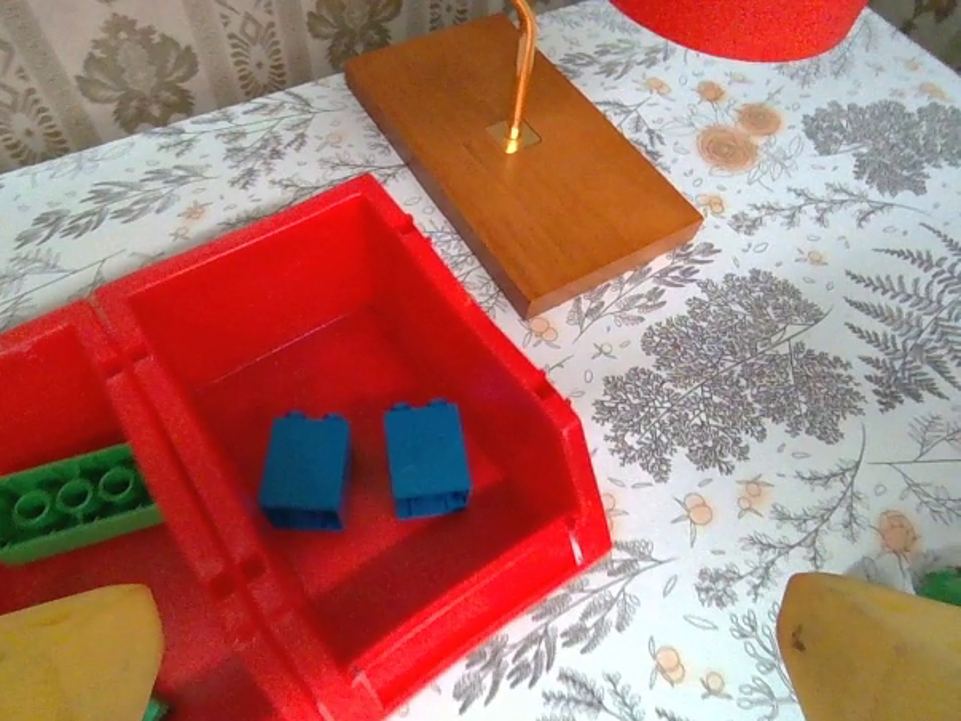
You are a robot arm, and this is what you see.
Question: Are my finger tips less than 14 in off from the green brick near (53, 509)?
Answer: Yes.

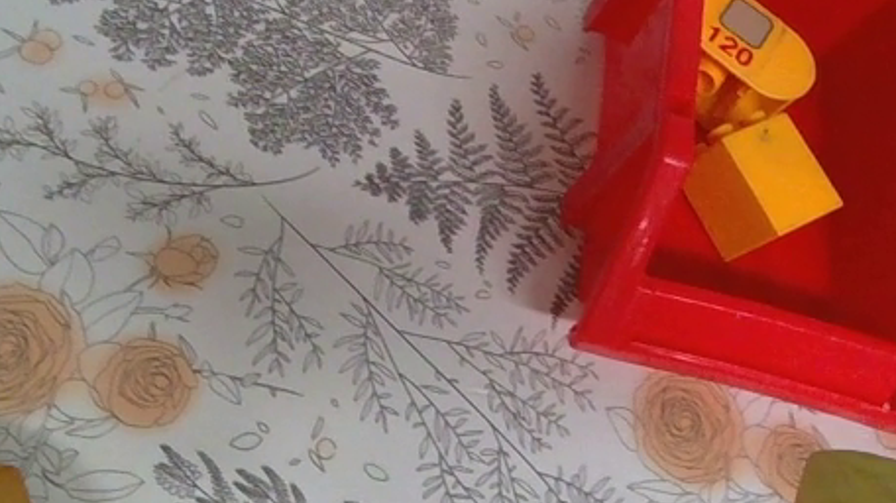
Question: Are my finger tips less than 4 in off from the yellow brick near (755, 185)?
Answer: No.

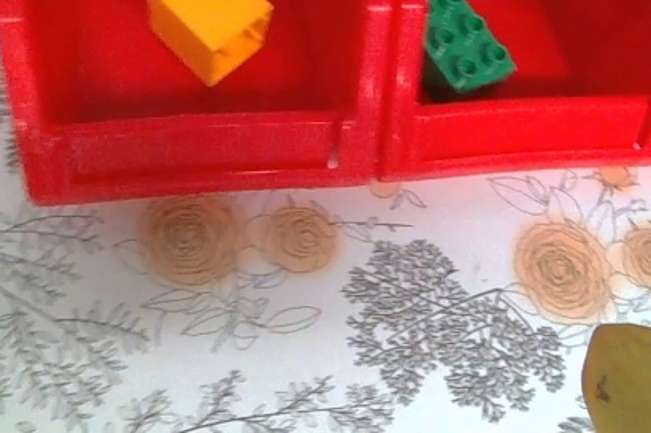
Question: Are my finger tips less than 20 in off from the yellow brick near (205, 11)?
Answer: Yes.

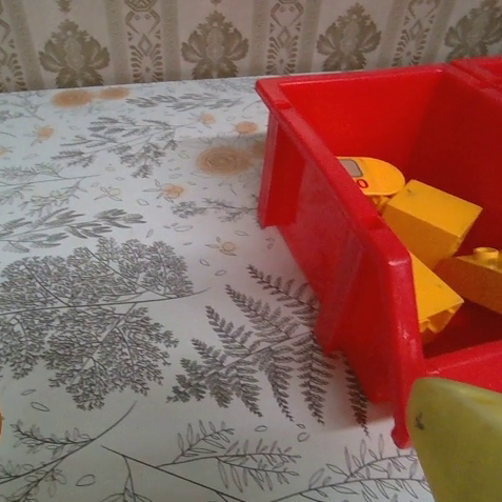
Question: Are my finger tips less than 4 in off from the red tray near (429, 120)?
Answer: No.

